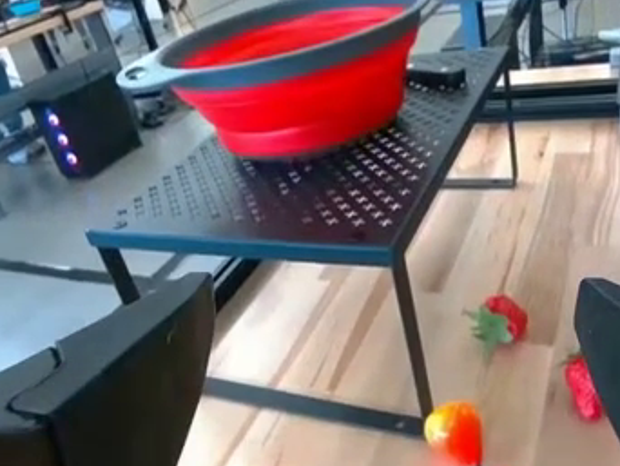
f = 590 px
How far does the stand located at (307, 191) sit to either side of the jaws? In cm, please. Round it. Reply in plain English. Approximately 4 cm left.
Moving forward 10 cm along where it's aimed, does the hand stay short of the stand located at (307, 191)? Yes.
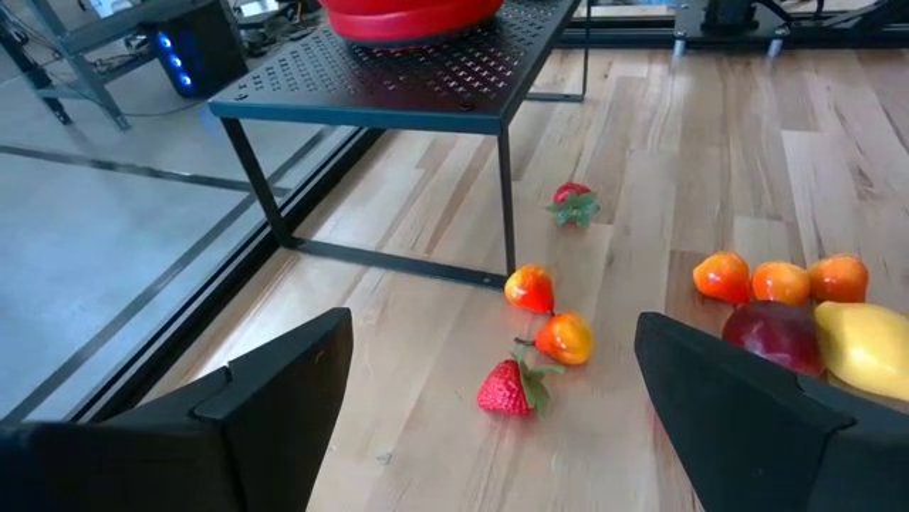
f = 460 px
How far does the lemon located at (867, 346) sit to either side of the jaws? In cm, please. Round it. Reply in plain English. Approximately 20 cm right.
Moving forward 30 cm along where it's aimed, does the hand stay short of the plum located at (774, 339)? No.
